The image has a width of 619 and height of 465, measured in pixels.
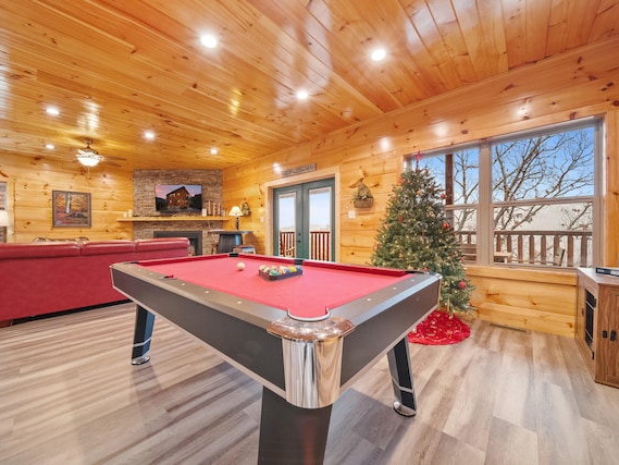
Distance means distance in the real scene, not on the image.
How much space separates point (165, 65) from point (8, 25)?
1102 millimetres

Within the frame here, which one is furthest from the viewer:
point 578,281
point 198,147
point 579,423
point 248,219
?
point 248,219

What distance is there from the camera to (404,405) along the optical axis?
1506mm

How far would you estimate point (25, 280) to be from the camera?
8.84 ft

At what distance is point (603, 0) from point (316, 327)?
3100mm

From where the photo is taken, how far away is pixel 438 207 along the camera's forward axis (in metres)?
2.70

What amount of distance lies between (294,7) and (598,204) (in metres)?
3.19

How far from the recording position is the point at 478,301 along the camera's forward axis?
303 centimetres

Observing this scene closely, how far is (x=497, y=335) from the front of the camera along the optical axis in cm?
259

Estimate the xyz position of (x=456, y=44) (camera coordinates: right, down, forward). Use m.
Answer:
(1.28, -1.66, 2.35)

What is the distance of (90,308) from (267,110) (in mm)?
3462

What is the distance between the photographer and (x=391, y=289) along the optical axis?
113 centimetres

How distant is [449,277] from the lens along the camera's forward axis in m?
2.54

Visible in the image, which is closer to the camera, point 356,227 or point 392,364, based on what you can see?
point 392,364

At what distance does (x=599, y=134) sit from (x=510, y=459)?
2.92 m

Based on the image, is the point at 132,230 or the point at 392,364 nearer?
the point at 392,364

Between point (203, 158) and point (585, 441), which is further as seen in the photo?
point (203, 158)

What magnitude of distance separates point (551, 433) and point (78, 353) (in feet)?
10.6

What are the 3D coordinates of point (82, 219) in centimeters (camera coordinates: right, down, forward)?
(-547, -31, 599)

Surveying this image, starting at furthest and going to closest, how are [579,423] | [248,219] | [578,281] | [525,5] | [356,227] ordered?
[248,219]
[356,227]
[578,281]
[525,5]
[579,423]

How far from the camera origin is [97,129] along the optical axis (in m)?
4.02

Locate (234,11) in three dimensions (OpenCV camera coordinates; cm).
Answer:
(-56, -164, 190)

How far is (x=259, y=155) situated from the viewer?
18.2 feet
